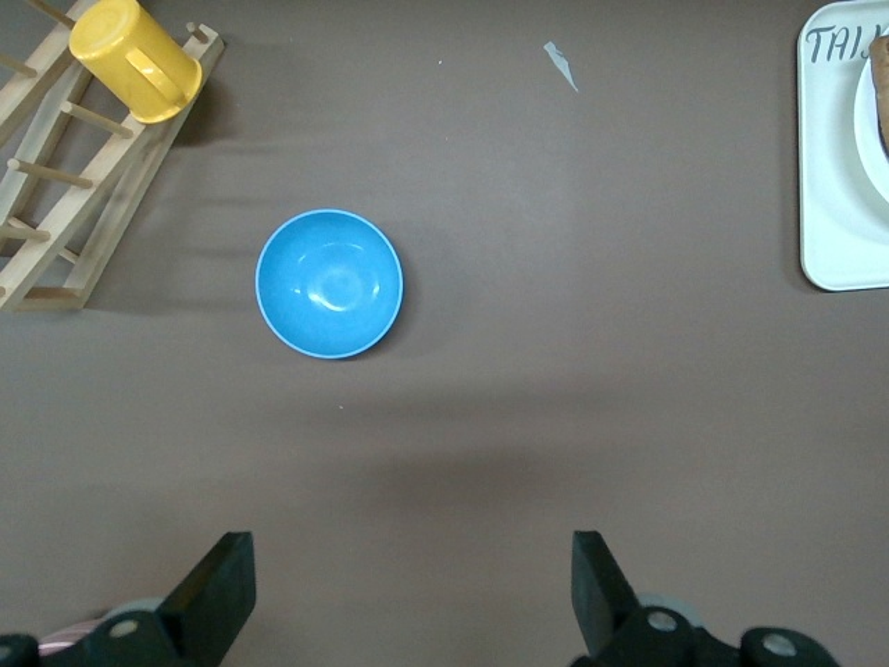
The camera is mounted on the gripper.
In the wrist image, what vertical offset does the blue bowl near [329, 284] have from the end effector's pointing axis?
[A] down by 0.084 m
[B] up by 0.084 m
B
I need to center on the blue bowl. Shift left or right?
[A] right
[B] left
B
What is the forward (approach-axis) distance from the jaw tips to the blue bowl?
[A] 0.376 m
[B] 0.587 m
[C] 0.241 m
[D] 0.915 m
A
